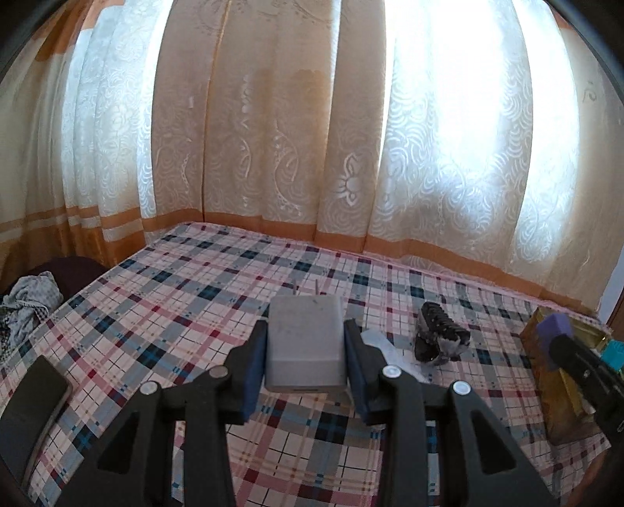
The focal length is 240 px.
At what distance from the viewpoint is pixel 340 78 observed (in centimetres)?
25.6

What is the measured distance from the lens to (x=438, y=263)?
0.383 metres

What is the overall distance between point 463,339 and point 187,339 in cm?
25.3

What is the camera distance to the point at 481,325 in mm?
254

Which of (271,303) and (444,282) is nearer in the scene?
(271,303)

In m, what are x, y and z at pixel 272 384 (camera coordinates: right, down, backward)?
(-0.014, 0.053, -0.097)

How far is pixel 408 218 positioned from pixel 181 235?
40.0 cm

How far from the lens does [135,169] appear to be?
15.97 inches

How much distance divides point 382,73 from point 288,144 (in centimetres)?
18.3

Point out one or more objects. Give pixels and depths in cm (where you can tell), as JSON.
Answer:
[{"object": "gold tin", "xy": [562, 394]}, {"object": "clear plastic box", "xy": [384, 347]}, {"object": "plaid sheet", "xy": [187, 312], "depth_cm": 23.0}, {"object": "white block", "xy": [304, 343], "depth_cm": 10.5}]

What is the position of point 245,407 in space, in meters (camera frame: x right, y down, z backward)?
(-0.020, 0.047, -0.068)

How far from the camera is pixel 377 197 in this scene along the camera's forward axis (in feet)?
1.121

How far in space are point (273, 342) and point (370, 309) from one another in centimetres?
19.0

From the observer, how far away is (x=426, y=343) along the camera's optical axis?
207mm

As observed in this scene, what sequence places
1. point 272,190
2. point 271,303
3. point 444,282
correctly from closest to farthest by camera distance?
1. point 271,303
2. point 444,282
3. point 272,190

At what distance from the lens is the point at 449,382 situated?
17.9 centimetres

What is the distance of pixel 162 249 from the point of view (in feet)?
1.119

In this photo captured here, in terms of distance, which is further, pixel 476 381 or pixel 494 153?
pixel 494 153
